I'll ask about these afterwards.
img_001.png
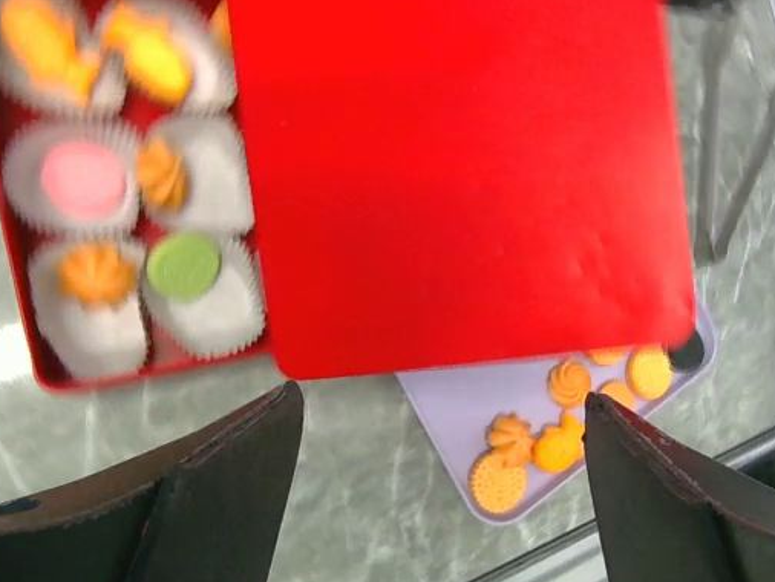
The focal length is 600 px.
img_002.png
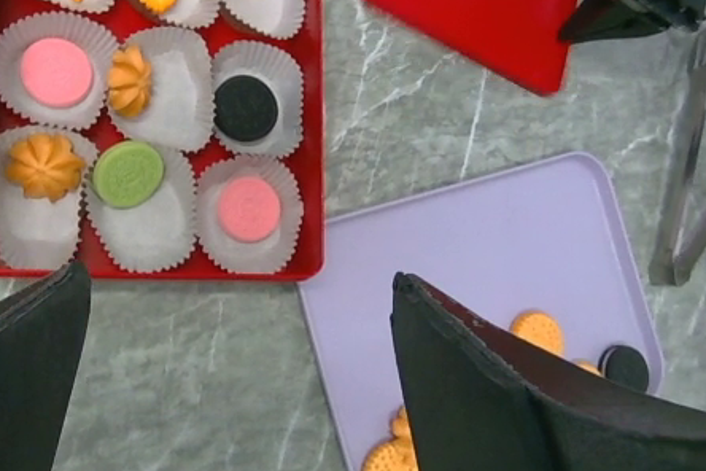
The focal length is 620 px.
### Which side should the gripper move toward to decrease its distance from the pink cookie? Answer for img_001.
Left

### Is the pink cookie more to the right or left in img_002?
Left

